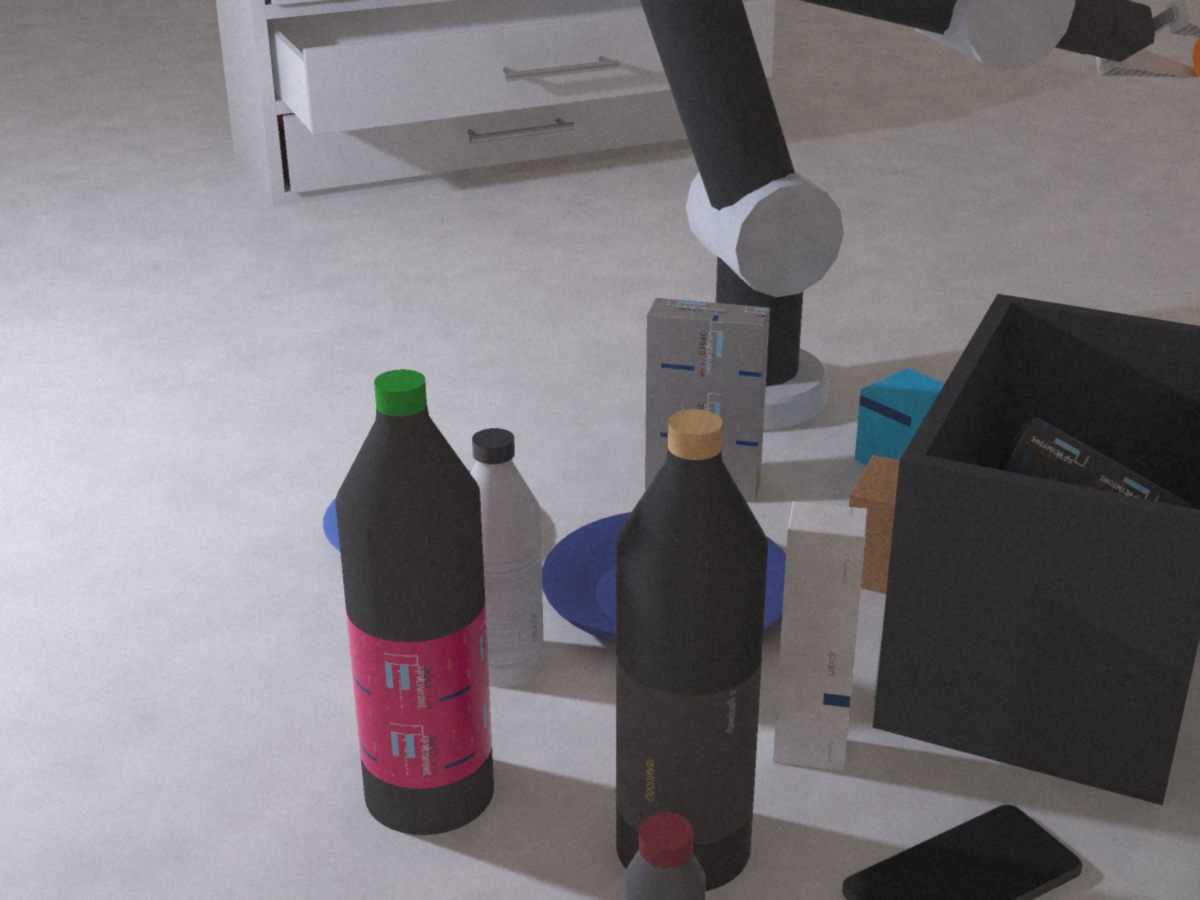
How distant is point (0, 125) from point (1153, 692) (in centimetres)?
198.8

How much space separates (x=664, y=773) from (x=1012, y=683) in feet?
0.887

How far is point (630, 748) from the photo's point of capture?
0.950m

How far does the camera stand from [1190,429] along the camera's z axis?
4.027ft

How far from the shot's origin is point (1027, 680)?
3.455 feet

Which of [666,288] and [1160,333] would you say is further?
[666,288]

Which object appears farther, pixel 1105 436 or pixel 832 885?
pixel 1105 436

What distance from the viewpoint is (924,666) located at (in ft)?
3.553

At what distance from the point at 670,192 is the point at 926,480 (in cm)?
116.9

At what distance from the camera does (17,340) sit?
1.711 meters

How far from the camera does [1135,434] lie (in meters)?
1.248

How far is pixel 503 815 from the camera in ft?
3.433

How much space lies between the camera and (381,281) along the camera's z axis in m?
1.853

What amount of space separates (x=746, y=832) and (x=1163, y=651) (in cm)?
29.0

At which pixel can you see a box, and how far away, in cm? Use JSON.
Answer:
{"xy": [818, 633], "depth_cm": 103.3}

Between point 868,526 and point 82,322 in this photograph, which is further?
point 82,322

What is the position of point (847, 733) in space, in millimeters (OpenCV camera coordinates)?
(175, 201, 1111)

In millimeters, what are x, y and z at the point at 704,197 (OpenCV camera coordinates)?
(99, -239, 1484)
